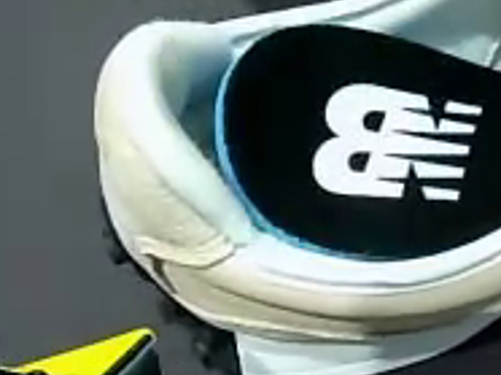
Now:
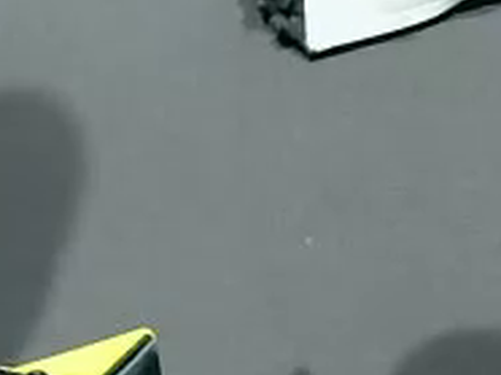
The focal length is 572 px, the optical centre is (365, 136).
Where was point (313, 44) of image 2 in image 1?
out of view
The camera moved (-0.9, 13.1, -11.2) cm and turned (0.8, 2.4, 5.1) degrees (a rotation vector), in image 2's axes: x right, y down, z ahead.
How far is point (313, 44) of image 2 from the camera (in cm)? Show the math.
In image 1: out of view, so can't triangulate
Depth: about 28.2 cm
